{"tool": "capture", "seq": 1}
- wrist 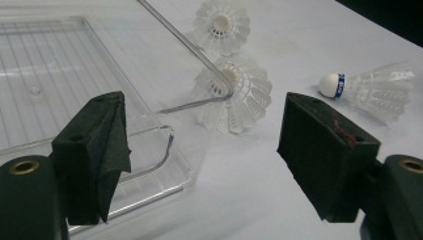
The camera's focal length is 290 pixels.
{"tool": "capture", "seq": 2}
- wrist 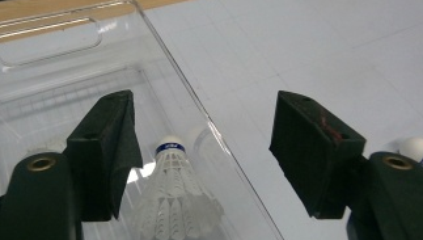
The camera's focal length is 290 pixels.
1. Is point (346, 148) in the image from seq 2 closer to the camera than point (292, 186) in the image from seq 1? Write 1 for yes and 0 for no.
1
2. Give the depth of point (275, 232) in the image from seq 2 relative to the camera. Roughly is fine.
0.16 m
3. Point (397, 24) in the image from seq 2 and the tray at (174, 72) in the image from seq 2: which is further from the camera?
point (397, 24) in the image from seq 2
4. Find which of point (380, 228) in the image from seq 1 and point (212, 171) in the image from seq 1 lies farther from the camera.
point (212, 171) in the image from seq 1
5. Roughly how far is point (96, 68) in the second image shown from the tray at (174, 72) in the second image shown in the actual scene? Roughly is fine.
0.13 m
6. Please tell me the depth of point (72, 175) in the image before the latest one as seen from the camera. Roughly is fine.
0.07 m
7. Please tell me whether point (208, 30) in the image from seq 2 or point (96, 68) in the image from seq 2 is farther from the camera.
point (208, 30) in the image from seq 2
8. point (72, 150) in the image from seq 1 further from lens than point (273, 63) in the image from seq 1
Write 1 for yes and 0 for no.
0
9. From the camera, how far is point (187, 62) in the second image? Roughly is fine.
0.32 m
